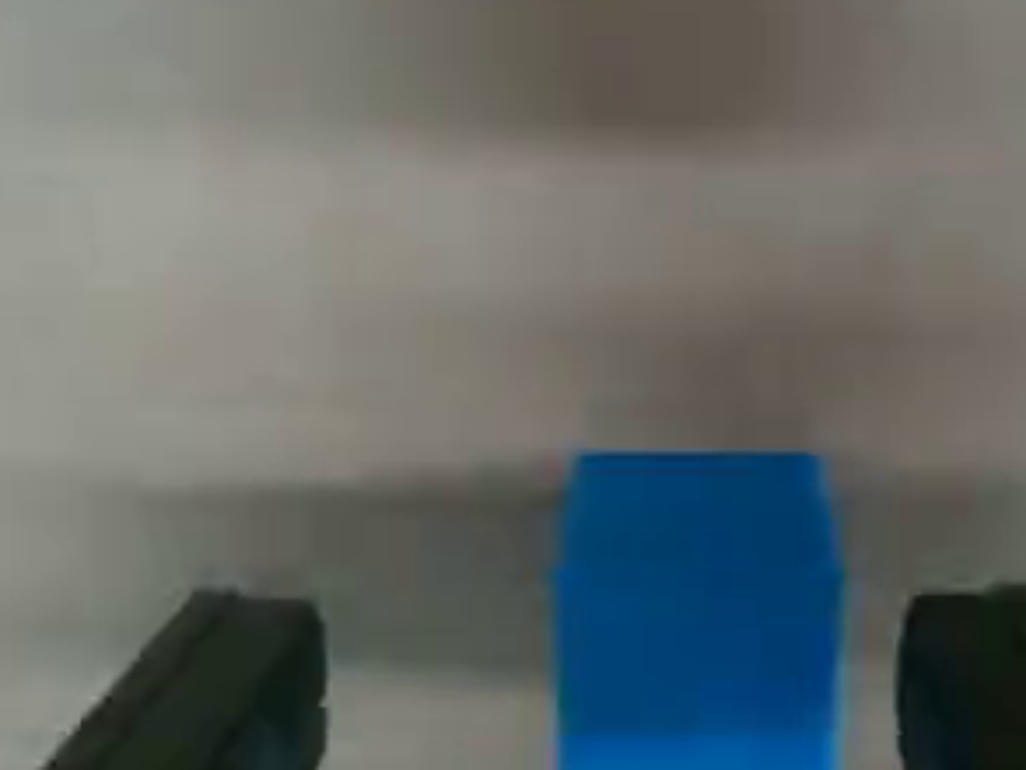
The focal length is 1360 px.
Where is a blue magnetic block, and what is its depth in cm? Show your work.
Location: (698, 638)
Edges: (551, 640), (842, 640)
Apparent size = 842 - 551 = 291 px
Physical size ~ 3.5 cm
Depth = focal length * physical size / apparent size = 1360 * 3.5 / 291 = 16.4 cm
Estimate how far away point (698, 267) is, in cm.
19.0
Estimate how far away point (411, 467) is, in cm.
19.7
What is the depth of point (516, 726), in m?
0.208
